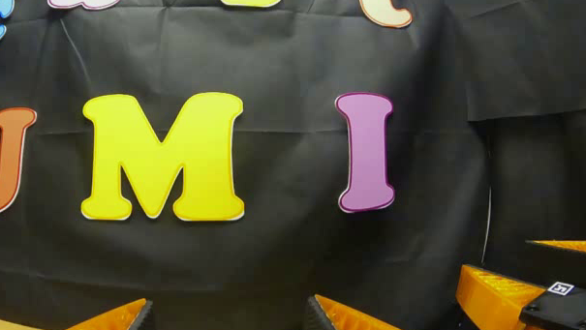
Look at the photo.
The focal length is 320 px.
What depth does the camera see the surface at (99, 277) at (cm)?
48.0
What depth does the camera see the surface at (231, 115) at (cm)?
58.1
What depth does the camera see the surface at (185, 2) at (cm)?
59.7
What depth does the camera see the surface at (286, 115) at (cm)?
61.7
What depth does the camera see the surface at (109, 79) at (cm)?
53.1
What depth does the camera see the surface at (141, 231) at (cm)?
51.6
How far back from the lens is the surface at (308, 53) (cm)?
65.4
